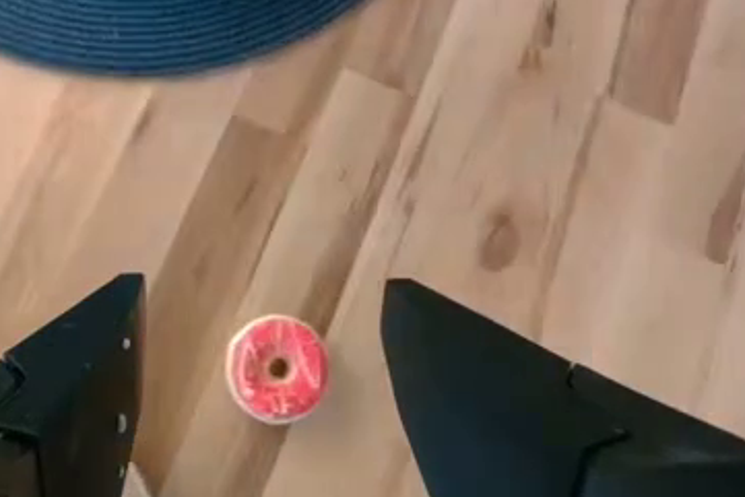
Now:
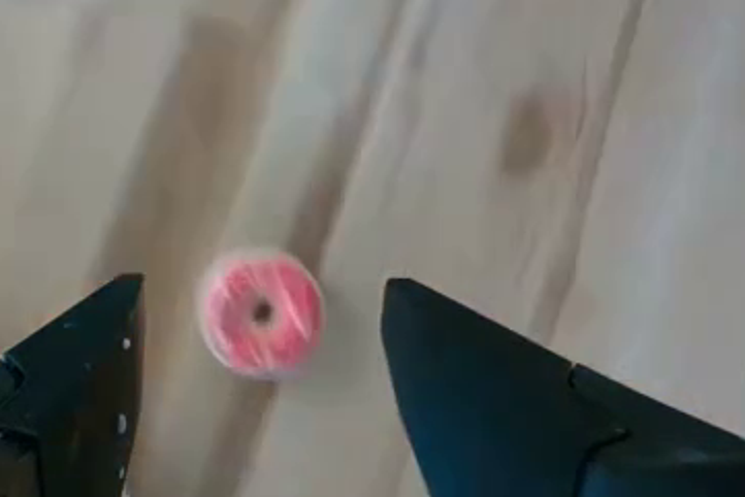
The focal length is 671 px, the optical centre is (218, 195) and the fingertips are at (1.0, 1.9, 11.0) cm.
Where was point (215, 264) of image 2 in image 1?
[241, 327]
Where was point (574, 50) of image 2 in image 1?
[539, 171]
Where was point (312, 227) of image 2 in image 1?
[322, 302]
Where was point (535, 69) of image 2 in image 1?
[507, 184]
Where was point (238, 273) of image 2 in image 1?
[261, 333]
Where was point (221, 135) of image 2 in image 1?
[252, 216]
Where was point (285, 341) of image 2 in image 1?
[298, 392]
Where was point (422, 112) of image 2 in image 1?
[415, 211]
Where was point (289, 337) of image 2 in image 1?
[301, 389]
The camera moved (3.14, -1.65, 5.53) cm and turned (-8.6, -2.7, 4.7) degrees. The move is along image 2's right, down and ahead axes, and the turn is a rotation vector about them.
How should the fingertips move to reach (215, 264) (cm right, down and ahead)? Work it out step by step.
In image 1: (241, 327)
Lens distortion: small
With the camera's turn undone = (241, 327) rotated by (8.6, 2.7, -4.7) degrees = (279, 221)
Parallax in x = 279 - 215 = 64 px
Pixels from centre = 279 - 218 = 61 px
Depth = (focal length * move right - pixels from centre * move ahead) / parallax = (671 * 3.14 - 61 * 5.53) / 64 = (2106.94 - 337.33) / 64 = 1769.61 / 64 = 27.7 cm
Right of the camera = (x - centre x) * depth / focal length = (215 - 218) * 27.7 / 671 = -0.1 cm
Down from the camera = (y - centre y) * depth / focal length = (264 - 195) * 27.7 / 671 = 2.8 cm
Offset = (right, down, depth) - fingertips = (-0.1, 2.8, 27.7) - (1.0, 1.9, 11.0) = (-1.1, 0.9, 16.7) cm
Between the fingers? no
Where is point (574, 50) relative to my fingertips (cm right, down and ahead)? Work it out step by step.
In image 1: (539, 171)
Lens distortion: small, but the parallax is too slight for a reliable depth
Estimated depth: about 28.6 cm
Right of the camera: about 15.4 cm
Down from the camera: about -6.2 cm
Offset = (right, down, depth) - fingertips = (15.4, -6.2, 28.6) - (1.0, 1.9, 11.0) = (14.4, -8.1, 17.6) cm
Between the fingers? no
